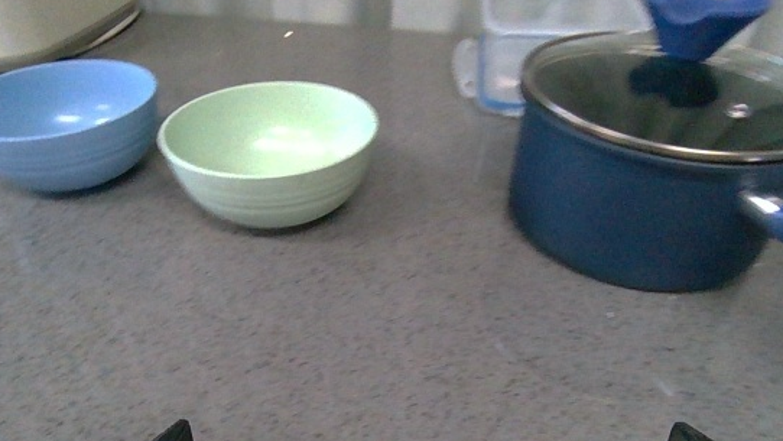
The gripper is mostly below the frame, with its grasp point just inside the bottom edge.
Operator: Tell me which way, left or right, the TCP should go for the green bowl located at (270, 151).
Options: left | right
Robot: left
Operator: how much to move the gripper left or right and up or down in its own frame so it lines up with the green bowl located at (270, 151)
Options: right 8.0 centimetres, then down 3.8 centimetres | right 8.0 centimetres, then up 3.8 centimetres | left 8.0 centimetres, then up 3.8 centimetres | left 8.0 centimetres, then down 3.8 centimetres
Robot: left 8.0 centimetres, then down 3.8 centimetres
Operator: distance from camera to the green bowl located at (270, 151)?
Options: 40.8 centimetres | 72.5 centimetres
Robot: 40.8 centimetres
